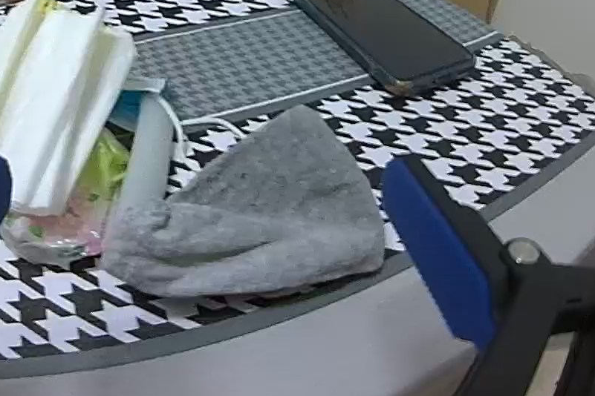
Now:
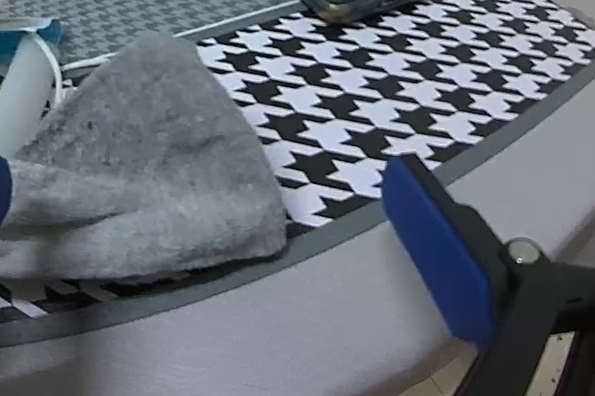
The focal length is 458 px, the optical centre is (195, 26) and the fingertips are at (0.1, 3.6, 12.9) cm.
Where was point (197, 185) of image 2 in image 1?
[325, 220]
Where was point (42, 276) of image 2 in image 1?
[207, 294]
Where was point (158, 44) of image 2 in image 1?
[303, 116]
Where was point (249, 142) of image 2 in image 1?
[364, 188]
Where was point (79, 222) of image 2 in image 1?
[240, 250]
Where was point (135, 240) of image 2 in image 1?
[288, 261]
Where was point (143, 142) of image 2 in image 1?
[287, 188]
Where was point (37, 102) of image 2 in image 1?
[164, 154]
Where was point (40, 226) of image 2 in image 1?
[212, 254]
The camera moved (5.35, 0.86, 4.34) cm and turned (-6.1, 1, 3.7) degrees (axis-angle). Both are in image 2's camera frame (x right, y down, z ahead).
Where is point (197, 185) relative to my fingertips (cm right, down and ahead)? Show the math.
In image 1: (325, 220)
Lens distortion: too large to triangulate
Depth by eye: about 13.2 cm
Right of the camera: about 0.1 cm
Down from the camera: about 4.8 cm
From the fingertips = (right, down, depth) - fingertips = (0.1, 4.8, 13.2) - (0.1, 3.6, 12.9) = (0.0, 1.2, 0.3) cm
Between the fingers? maybe
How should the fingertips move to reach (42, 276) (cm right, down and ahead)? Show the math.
In image 1: (207, 294)
Lens distortion: too large to triangulate
Depth by eye: about 11.4 cm
Right of the camera: about -4.5 cm
Down from the camera: about 7.4 cm
From the fingertips = (right, down, depth) - fingertips = (-4.5, 7.4, 11.4) - (0.1, 3.6, 12.9) = (-4.6, 3.8, -1.5) cm
Between the fingers? no
